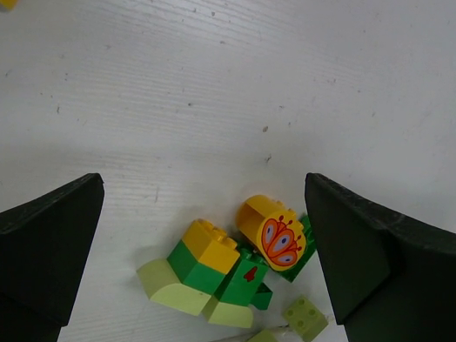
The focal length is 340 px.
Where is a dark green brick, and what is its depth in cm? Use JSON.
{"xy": [197, 276], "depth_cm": 24.6}
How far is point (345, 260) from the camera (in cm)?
10.6
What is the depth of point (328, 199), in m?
0.120
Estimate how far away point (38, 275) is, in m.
0.098
